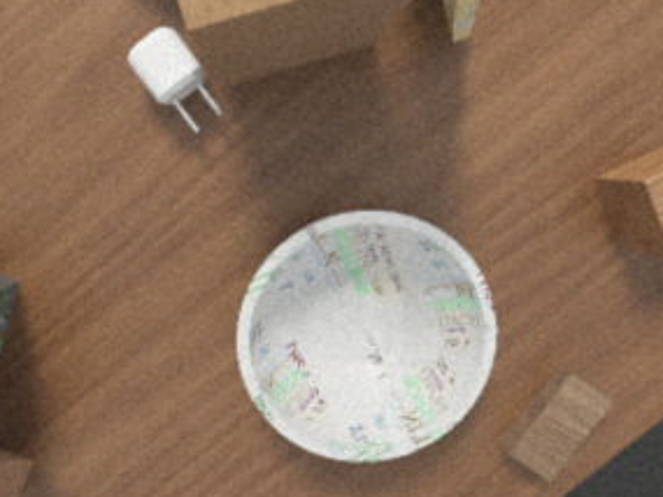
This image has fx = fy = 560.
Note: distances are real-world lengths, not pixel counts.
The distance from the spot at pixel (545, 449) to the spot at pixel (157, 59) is 26.5 centimeters.
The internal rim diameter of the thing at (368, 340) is 10.2 centimeters.
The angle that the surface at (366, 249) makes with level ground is 46 deg.
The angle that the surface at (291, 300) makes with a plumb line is 45 deg.
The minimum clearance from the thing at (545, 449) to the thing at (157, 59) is 21.4 centimeters.
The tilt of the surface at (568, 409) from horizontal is 0 deg.
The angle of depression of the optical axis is 79 deg.
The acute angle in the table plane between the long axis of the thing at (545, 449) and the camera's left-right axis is 54 deg.
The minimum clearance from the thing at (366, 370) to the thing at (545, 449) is 5.7 centimeters.
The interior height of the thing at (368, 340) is 3.8 centimeters.
